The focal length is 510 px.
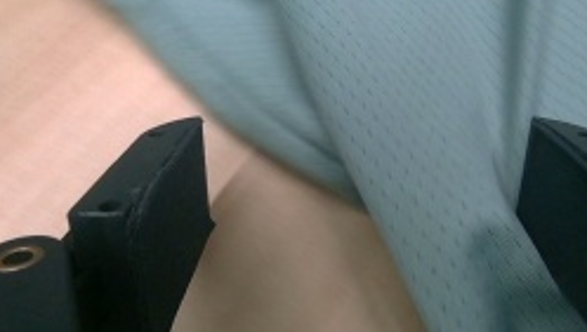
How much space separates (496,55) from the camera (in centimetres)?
15.7

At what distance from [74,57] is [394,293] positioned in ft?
0.362

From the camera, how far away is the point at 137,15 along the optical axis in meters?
0.147

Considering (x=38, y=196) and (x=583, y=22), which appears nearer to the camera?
(x=38, y=196)

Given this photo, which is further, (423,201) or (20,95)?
(20,95)

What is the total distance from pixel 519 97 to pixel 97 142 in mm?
122

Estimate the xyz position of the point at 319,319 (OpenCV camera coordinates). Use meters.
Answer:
(0.007, 0.040, 0.136)

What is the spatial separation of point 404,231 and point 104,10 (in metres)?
0.106

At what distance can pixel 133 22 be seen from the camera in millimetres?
148

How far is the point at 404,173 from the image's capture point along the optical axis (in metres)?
0.125

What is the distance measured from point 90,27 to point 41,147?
0.037 meters

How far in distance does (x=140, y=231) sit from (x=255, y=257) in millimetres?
68

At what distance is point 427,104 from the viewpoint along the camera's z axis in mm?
136

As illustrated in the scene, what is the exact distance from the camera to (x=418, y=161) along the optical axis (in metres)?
0.126

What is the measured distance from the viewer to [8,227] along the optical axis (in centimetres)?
13.4

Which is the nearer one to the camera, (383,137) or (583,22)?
(383,137)

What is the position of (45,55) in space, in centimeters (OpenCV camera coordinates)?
(-6.9, -3.1, 14.6)

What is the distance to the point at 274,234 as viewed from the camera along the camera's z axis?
0.463ft

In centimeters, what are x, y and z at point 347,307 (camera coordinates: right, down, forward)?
(1.5, 3.8, 13.7)

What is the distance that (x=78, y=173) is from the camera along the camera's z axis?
13.8 centimetres
